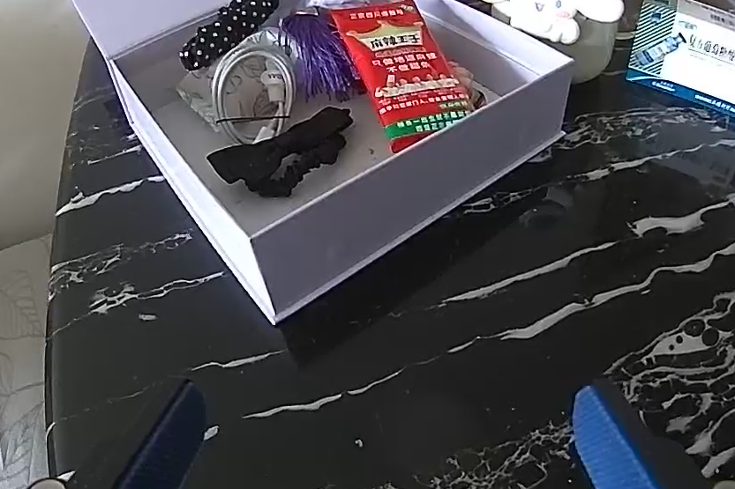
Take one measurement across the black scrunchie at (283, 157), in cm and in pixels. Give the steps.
Real size ≈ 7.7 cm
Opposite edges: (228, 182), (345, 137)
Size in the image = √((345 − 228)² + (182 − 137)²) = 125 px
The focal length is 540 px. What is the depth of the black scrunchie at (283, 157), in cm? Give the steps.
Depth = focal length × real size ÷ size in the image = 540 × 7.7 ÷ 125 = 33.3 cm
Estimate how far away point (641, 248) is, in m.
0.287
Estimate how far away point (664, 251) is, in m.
0.285
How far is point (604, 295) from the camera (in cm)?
26.8
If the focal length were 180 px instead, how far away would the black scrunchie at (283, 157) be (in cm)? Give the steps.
Depth = focal length × real size ÷ size in the image = 180 × 7.7 ÷ 125 = 11.1 cm
